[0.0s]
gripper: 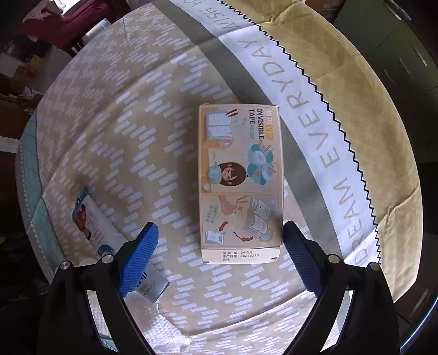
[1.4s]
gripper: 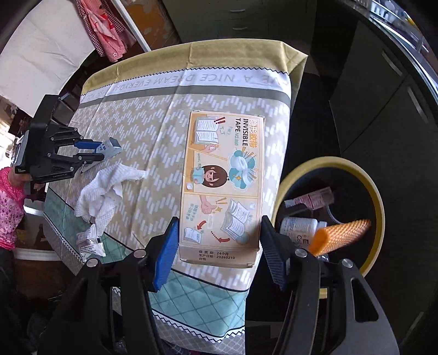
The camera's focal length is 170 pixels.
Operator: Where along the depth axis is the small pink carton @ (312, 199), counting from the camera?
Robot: 30.4 cm
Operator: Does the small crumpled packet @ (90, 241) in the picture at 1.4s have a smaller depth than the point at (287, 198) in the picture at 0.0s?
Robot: no
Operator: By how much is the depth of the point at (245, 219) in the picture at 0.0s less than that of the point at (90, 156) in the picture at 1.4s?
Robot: 13.3 cm
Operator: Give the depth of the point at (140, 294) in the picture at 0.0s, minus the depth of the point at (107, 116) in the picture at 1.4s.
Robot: -19.0 cm
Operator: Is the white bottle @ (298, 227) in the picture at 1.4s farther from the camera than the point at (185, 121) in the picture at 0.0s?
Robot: yes
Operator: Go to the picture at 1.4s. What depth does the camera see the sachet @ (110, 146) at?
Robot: 24.9 cm
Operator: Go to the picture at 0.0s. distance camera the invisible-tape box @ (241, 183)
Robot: 9.8 cm
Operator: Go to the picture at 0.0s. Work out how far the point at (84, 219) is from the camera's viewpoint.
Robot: 12.4 cm
